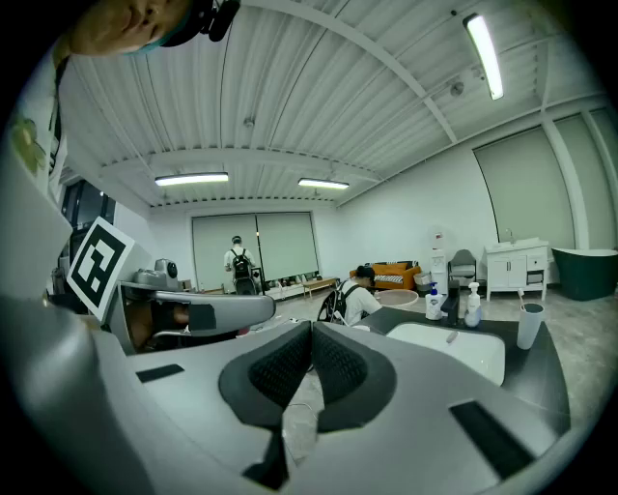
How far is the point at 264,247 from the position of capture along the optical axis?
4.032 metres

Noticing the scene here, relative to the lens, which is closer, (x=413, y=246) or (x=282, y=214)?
(x=413, y=246)

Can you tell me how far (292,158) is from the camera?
2.263 m

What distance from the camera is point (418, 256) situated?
289.4 cm

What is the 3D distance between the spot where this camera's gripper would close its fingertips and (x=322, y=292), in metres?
4.432

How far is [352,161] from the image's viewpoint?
275.1 centimetres

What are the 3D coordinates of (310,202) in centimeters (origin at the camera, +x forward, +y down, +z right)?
(465.5, -159.5, -6.5)

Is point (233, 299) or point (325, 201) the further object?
point (325, 201)

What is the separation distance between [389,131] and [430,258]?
2.429 m

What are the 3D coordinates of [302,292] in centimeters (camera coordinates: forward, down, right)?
(432.6, 125.7, -29.5)

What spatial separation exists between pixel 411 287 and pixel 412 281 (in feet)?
0.412

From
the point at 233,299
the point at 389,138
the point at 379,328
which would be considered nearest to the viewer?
the point at 233,299

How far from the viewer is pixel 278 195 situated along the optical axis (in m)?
3.943

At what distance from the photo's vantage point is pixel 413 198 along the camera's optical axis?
9.241 feet

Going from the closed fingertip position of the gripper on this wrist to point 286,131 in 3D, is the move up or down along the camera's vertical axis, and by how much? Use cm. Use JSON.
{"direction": "up", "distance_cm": 178.3}

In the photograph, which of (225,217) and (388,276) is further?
(225,217)

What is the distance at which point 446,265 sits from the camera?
85.00 inches

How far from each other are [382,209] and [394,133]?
6.412 ft

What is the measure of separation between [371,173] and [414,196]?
3.816 ft

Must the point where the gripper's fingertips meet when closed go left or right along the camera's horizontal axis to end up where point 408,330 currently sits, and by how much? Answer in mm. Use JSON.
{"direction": "right", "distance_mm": 448}

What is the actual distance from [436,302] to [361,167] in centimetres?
334.3

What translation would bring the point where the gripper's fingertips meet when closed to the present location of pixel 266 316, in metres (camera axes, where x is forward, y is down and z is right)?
(0.019, 0.008, -0.035)

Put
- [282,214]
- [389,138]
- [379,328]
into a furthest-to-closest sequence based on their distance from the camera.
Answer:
[282,214] → [389,138] → [379,328]

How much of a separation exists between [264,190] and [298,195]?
109.1 centimetres

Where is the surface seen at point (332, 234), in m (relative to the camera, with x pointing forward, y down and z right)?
(4.881, -0.561, 0.685)

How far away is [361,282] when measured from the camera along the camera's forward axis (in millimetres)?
1432

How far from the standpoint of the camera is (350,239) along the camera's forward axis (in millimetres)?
4752
